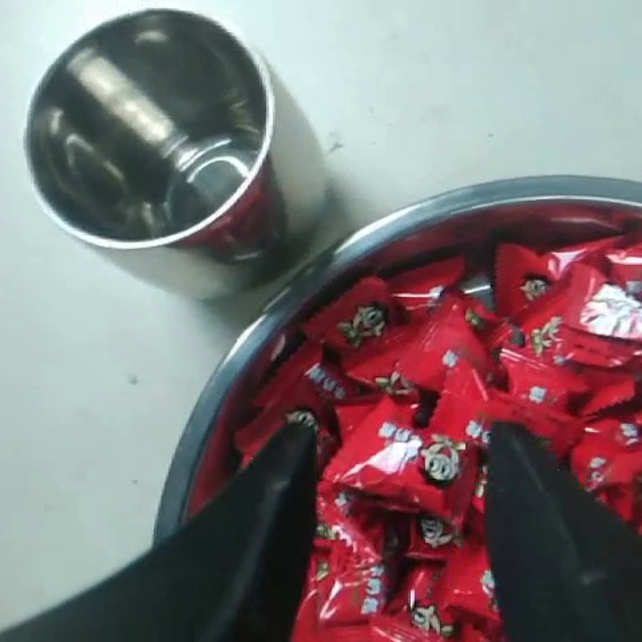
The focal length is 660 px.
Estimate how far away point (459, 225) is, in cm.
20.6
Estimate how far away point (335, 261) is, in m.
0.203
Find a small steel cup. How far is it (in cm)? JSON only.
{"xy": [174, 157], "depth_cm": 22.7}
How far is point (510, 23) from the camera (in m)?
0.253
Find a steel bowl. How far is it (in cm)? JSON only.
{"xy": [539, 210], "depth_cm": 20.4}
